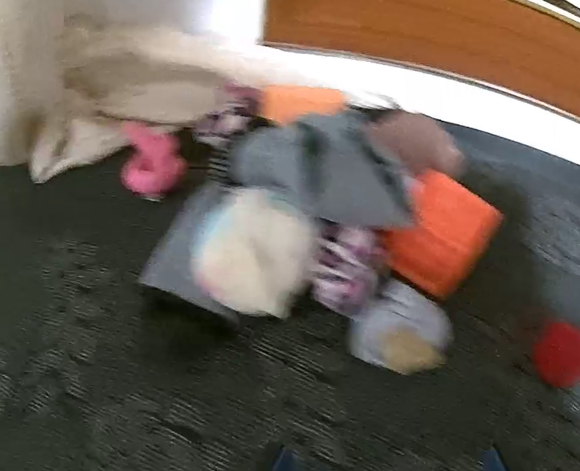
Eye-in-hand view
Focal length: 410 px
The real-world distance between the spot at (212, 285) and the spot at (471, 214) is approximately 15.7 cm.
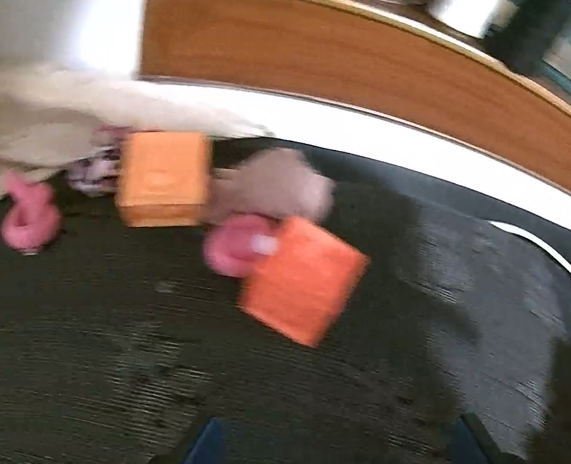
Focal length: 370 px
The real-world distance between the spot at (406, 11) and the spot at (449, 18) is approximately 4.2 cm.
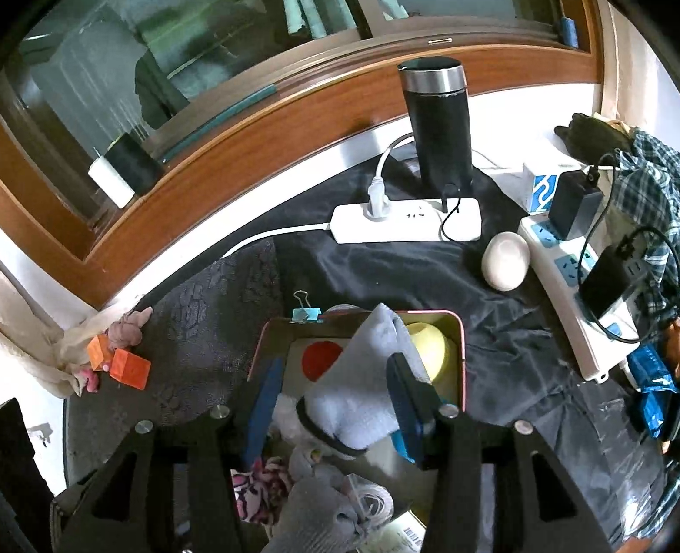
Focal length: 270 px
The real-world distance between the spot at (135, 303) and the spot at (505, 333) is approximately 65.1 cm.
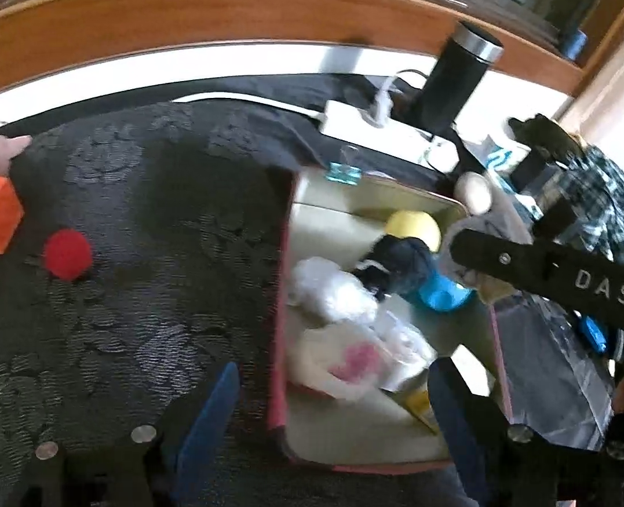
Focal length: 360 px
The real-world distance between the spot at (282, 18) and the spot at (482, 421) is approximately 51.4 cm.
